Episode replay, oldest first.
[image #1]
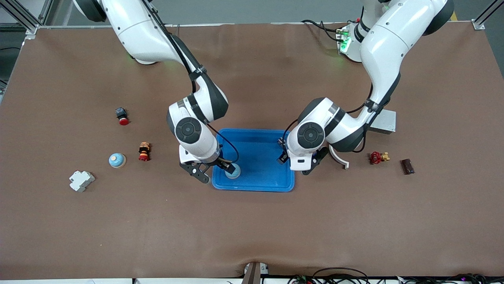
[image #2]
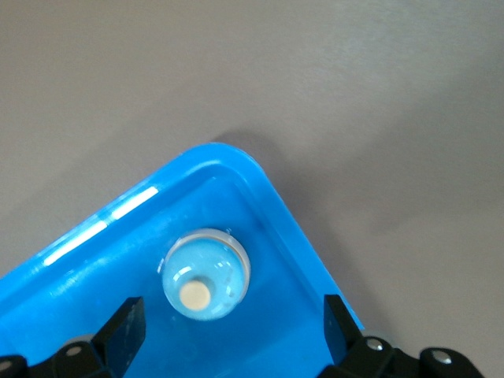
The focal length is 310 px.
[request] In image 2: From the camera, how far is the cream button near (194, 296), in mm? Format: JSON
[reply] {"estimate_mm": 196}
